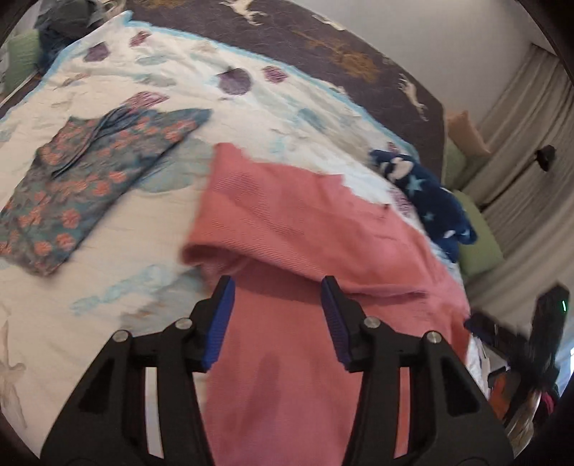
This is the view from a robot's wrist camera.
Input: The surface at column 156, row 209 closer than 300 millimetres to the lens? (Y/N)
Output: Y
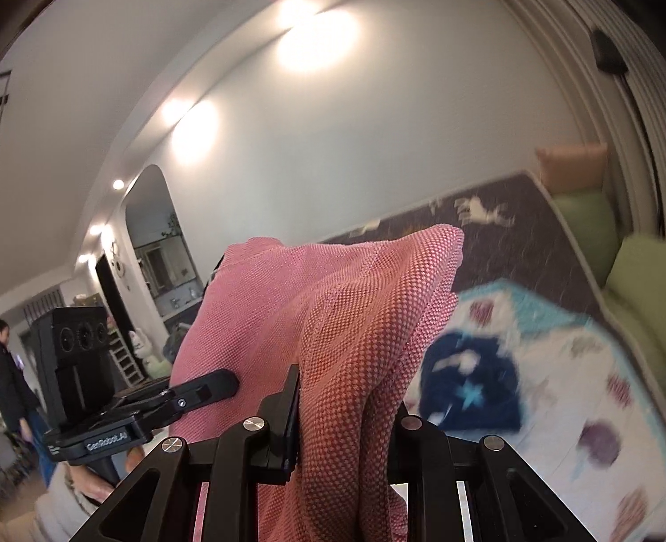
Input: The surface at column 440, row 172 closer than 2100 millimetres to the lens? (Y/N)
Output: Y
